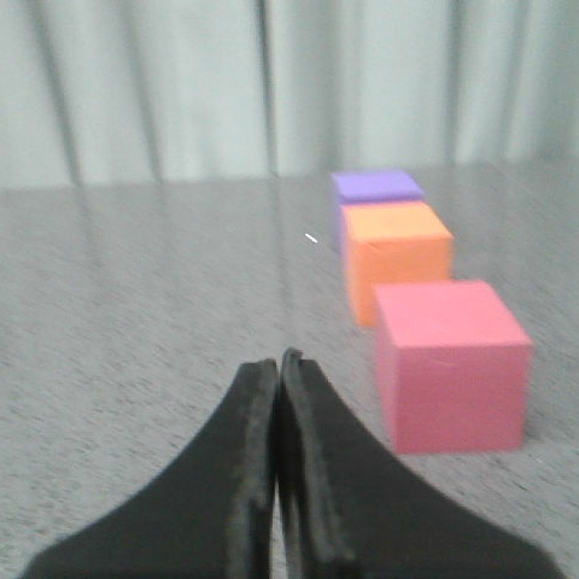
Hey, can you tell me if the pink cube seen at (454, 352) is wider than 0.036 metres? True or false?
True.
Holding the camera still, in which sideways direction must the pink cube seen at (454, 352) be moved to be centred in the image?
Left.
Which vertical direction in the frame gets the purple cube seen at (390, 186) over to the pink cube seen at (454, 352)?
Down.
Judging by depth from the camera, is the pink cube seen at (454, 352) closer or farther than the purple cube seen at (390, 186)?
Closer.
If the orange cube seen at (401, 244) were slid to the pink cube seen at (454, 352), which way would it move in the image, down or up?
Down.
